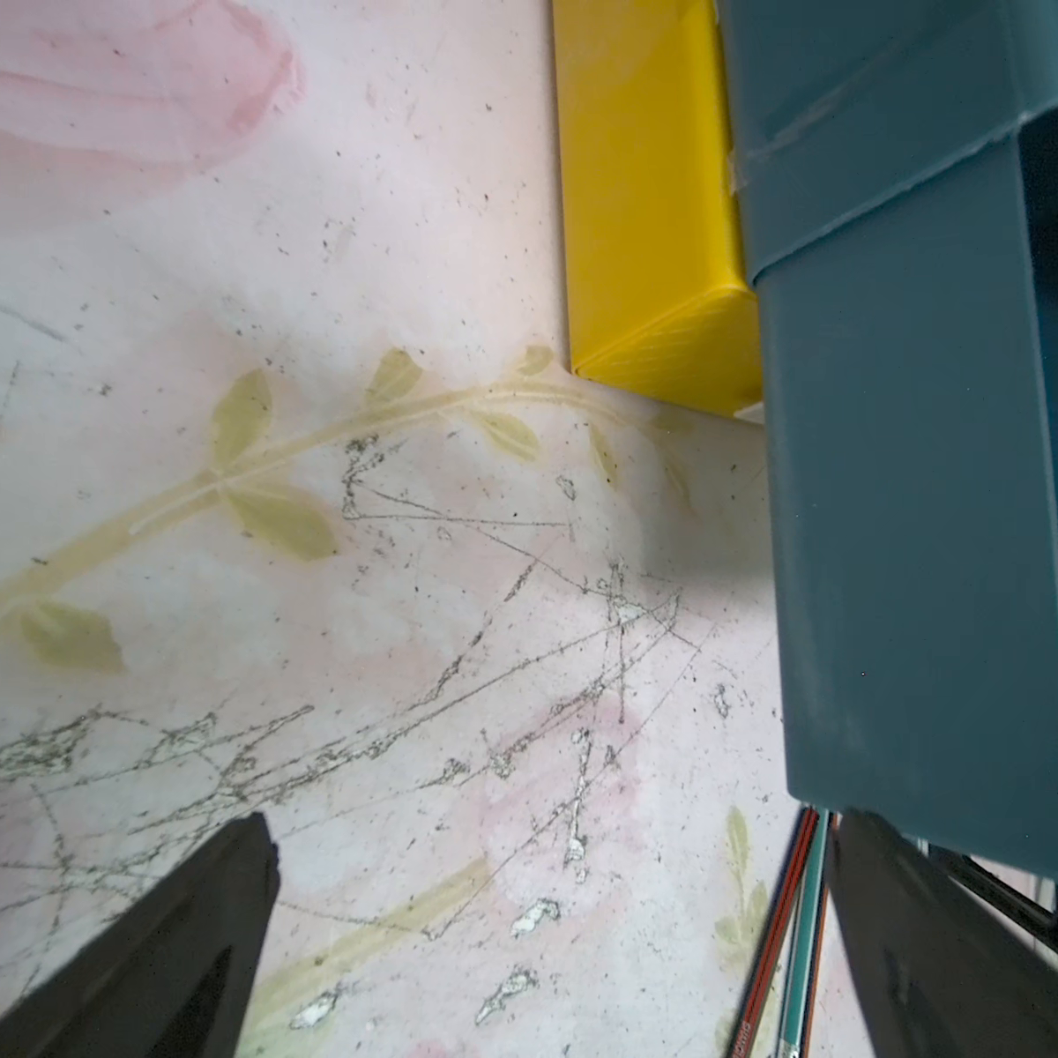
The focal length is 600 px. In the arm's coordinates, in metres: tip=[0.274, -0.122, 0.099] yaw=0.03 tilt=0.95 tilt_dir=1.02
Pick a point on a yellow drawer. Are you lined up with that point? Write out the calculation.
Yellow drawer: at (644, 231)
Going straight down, the gripper lands at: (364, 791)
Gap right in the picture ≈ 0.057 m
Gap up in the picture ≈ 0.157 m
Picture right, in the arm's axes = (cos(yaw), sin(yaw)) = (cos(0.03), sin(0.03)) = (1.000, 0.030)
Picture up, in the arm's axes = (-sin(yaw), cos(yaw)) = (-0.030, 1.000)
Move = gap right × picture right + gap up × picture up = 0.057 × (1.000, 0.030) + 0.157 × (-0.030, 1.000) = (0.052, 0.159) m
New position = tip + move = (0.274, -0.122) + (0.052, 0.159) = (0.326, 0.037) m
Distance to move = √(0.052² + 0.159²) = 0.167 m
Lined up (within 0.02 m)? 0.167 ≥ 0.02, so no
